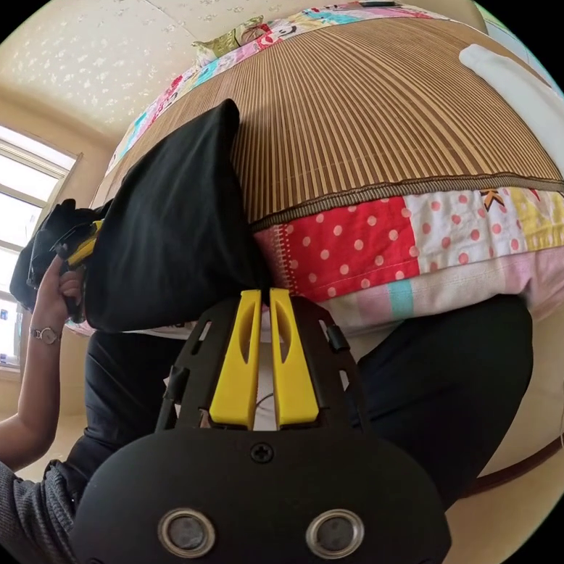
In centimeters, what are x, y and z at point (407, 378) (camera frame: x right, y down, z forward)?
(11.4, 8.2, 15.1)

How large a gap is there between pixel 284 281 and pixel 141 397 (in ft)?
1.525

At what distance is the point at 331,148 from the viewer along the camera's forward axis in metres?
0.212

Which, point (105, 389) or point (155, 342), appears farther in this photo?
point (155, 342)

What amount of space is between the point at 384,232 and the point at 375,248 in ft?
0.054

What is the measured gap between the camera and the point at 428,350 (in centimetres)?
15.5

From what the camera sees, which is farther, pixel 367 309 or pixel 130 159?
pixel 130 159

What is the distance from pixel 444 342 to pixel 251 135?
378 millimetres

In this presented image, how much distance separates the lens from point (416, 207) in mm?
159

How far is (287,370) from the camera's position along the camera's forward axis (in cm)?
7.2

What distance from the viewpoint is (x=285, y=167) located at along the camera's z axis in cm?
23.2

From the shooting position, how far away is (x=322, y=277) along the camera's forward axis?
195 mm

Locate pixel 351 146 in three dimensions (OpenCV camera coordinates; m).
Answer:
(0.082, -0.155, 0.202)

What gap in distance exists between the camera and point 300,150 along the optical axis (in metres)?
0.231

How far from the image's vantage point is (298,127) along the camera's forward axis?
248 millimetres

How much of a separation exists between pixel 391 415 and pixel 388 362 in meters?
0.068

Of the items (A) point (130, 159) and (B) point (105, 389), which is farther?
(A) point (130, 159)

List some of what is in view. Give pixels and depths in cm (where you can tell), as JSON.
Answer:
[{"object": "pants", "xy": [175, 231]}, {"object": "dotted quilt", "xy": [385, 238], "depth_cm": 17.0}, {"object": "white folded cloth", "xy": [537, 108]}]
